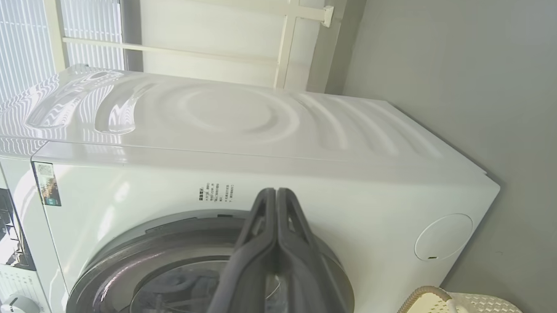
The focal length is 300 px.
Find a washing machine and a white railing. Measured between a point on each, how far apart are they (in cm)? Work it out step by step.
Washing machine: pixel (109, 173), depth: about 35.2 cm
White railing: pixel (289, 8), depth: about 100.1 cm
Gap across the image: about 56.9 cm
Depth gap = 100.1 - 35.2 = 64.9 cm
Straight-line distance = sqrt(gap across the image^2 + depth gap^2) = sqrt(56.9^2 + 64.9^2) = 86.3 cm
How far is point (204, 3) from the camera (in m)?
1.006
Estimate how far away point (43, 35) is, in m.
1.059
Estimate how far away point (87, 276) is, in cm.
39.4
